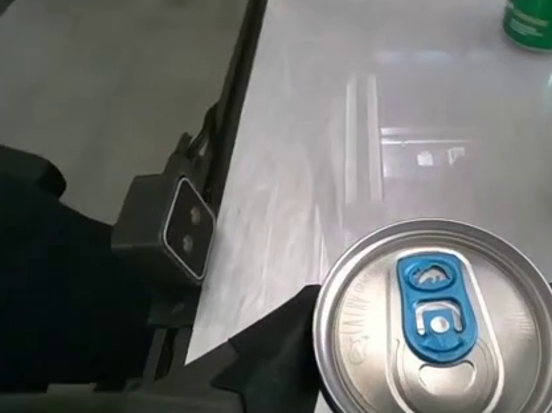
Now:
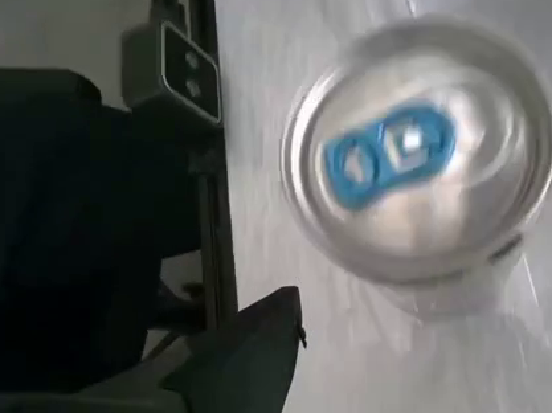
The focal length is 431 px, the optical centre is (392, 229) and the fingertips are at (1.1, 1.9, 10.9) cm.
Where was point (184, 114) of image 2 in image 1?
[170, 269]
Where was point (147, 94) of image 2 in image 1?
[139, 242]
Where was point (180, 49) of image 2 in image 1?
[188, 204]
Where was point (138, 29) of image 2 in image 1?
[151, 176]
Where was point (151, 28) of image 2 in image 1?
[167, 180]
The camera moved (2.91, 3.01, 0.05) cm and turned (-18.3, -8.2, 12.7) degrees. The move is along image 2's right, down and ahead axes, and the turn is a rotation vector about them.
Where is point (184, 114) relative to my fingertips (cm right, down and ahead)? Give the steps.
Same point in image 1: (170, 269)
Lens distortion: small
Corrected for the turn = (170, 269) rotated by (18.3, 8.2, -12.7) degrees = (241, 172)
Shift in y = 172 − 114 = 58 px
Pixels from centre = 172 − 229 = -57 px
Depth = (focal length × move down − pixels from centre × move ahead) ÷ shift = (431 × 3.01 − (-57) × 0.05) ÷ 58 = (1297.31 − (-2.85)) ÷ 58 = 1300.16 ÷ 58 = 22.4 cm
Right of the camera = (x − centre x) × depth ÷ focal length = (184 − 392) × 22.4 ÷ 431 = -10.8 cm
Down from the camera = (y − centre y) × depth ÷ focal length = (114 − 229) × 22.4 ÷ 431 = -6.0 cm
Offset = (right, down, depth) − fingertips = (-10.8, -6.0, 22.4) − (1.1, 1.9, 10.9) = (-11.9, -7.9, 11.5) cm
Between the fingers? no
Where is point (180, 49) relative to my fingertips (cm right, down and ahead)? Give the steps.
Same point in image 1: (188, 204)
Lens distortion: small
Corrected for the turn = (188, 204) rotated by (18.3, 8.2, -12.7) degrees = (235, 105)
Shift in y = 105 − 49 = 56 px
Pixels from centre = 105 − 229 = -124 px
Depth = (focal length × move down − pixels from centre × move ahead) ÷ shift = (431 × 3.01 − (-124) × 0.05) ÷ 56 = (1297.31 − (-6.2)) ÷ 56 = 1303.51 ÷ 56 = 23.3 cm
Right of the camera ≈ -11.7 cm
Down from the camera ≈ -9.9 cm
Offset = (right, down, depth) − fingertips = (-11.7, -9.9, 23.3) − (1.1, 1.9, 10.9) = (-12.8, -11.8, 12.4) cm
Between the fingers? no
